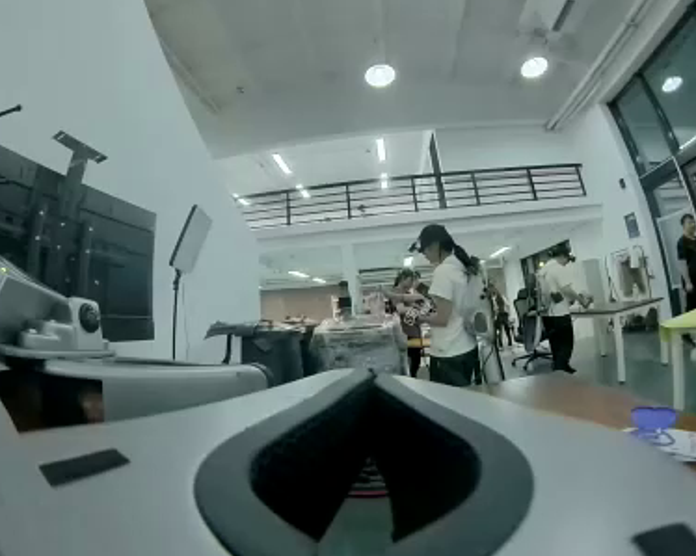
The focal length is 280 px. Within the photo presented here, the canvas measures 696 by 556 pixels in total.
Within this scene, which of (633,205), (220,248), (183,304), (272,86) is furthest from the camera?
(272,86)

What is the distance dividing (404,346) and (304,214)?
4366 mm

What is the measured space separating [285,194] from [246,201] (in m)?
0.954

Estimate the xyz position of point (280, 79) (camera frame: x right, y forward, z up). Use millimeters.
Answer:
(-1550, 5050, 4149)

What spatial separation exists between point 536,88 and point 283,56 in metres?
5.559

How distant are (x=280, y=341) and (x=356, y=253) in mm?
3657

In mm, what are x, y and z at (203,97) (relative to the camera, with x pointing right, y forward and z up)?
(-3397, 5311, 3948)

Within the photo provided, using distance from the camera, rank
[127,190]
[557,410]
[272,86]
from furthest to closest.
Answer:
[272,86] > [127,190] > [557,410]

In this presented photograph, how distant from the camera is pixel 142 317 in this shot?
4.287 ft

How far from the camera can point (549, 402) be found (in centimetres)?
76.9

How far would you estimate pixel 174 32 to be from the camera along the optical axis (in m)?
3.632

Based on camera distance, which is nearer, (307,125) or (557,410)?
(557,410)

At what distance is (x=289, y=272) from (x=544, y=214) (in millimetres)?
5528

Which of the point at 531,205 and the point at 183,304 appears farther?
the point at 531,205

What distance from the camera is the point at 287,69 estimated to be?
15.757 feet

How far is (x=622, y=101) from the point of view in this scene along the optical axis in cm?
321.4

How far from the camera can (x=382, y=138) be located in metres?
6.150

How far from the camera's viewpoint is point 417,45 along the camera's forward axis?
4.159 metres

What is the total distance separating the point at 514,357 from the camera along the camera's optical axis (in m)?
4.130

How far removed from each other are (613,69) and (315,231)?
638.5cm

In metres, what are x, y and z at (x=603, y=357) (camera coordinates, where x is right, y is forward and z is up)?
(3.380, 2.917, -1.220)

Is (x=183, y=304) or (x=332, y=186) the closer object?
(x=183, y=304)

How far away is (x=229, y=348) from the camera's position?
1.910 meters
